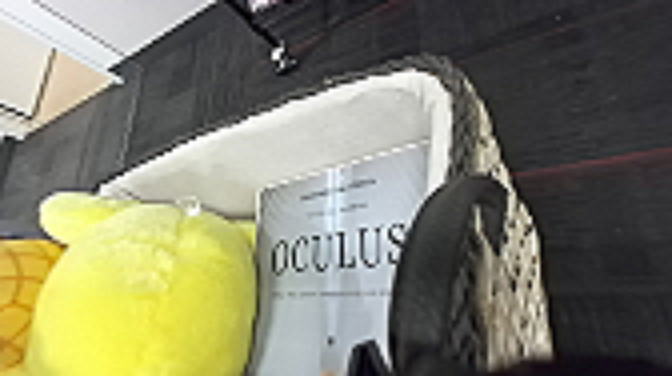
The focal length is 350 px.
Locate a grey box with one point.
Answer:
(334, 270)

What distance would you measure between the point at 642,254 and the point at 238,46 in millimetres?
1452

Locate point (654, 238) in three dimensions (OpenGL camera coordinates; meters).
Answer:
(0.564, -0.081, -0.596)

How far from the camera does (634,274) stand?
59.8cm

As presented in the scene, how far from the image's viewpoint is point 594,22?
2.440 feet

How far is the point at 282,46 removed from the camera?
126.2cm

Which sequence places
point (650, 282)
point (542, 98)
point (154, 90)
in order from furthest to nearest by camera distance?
point (154, 90) → point (542, 98) → point (650, 282)

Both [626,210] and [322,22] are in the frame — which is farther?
[322,22]

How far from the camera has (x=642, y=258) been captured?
1.961 ft

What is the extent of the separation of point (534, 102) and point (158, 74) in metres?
1.728

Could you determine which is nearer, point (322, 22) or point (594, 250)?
point (594, 250)

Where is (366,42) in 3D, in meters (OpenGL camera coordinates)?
(0.123, 0.464, -1.084)

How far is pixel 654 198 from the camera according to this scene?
2.004 feet

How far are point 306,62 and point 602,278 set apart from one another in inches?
39.97

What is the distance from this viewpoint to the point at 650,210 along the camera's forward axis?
610mm

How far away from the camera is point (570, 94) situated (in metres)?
0.732

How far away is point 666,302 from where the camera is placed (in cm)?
56.7

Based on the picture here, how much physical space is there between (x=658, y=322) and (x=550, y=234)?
20.3cm
